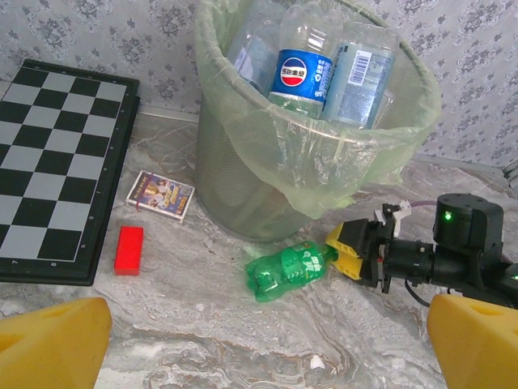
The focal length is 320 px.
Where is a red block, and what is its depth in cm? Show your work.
Position in the image: (126, 265)
Edges: (125, 275), (131, 226)
Size in the image = √((131 - 125)² + (275 - 226)²) = 49 px
True size ≈ 6.5 cm
Depth = focal length × true size / size in the image = 320 × 6.5 / 49 = 42.4 cm
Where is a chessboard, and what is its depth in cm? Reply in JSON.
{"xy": [67, 117], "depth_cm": 48.3}
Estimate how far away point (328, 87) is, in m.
0.329
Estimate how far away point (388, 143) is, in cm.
26.9
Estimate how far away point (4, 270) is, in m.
0.357
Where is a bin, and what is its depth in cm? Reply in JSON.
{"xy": [276, 168], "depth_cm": 27.7}
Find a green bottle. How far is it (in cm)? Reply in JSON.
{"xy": [286, 271], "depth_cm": 43.9}
